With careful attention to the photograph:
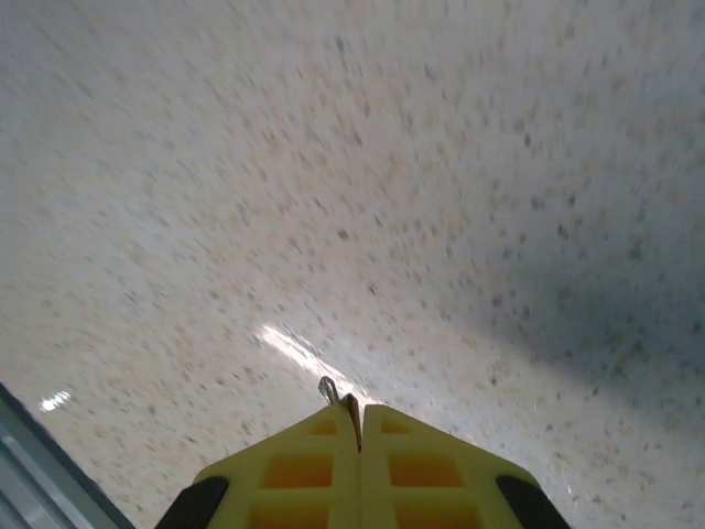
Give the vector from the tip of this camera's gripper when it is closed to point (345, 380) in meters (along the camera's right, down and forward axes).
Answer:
(-0.005, 0.010, 0.077)

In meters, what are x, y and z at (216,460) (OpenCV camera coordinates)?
(-0.064, 0.089, 0.199)

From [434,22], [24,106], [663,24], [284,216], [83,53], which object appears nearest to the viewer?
[663,24]

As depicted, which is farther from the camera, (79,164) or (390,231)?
(79,164)

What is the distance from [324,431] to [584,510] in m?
0.107

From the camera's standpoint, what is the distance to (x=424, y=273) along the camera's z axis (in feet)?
0.512

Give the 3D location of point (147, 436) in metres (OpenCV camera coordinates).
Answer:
(-0.106, 0.086, 0.218)

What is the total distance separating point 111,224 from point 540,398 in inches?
8.56

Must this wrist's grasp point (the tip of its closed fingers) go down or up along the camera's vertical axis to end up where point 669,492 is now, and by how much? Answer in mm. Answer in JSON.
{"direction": "down", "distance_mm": 31}

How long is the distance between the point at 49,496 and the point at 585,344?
0.991 ft

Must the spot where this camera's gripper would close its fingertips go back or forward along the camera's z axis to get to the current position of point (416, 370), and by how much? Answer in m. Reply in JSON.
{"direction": "forward", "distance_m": 0.065}

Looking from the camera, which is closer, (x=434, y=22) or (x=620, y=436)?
(x=620, y=436)

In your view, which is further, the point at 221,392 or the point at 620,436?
the point at 221,392

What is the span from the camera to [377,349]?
16.4 centimetres

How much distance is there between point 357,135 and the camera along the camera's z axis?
166 millimetres

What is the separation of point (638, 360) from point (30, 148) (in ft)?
1.056

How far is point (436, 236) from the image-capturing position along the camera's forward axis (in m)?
0.154

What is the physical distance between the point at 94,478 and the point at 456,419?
20.9cm

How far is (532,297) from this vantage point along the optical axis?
5.56 inches

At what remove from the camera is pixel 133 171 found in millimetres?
218

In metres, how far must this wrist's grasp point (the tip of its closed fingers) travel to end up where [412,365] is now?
0.069

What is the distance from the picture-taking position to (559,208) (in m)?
0.137

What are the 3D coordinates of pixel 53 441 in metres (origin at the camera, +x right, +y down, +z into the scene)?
(-0.177, 0.102, 0.252)

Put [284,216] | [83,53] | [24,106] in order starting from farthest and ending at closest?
[24,106] > [83,53] > [284,216]

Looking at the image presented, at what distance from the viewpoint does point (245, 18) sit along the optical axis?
18.7 centimetres

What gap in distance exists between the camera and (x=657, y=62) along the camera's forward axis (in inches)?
4.94

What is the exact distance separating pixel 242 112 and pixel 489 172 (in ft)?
0.360
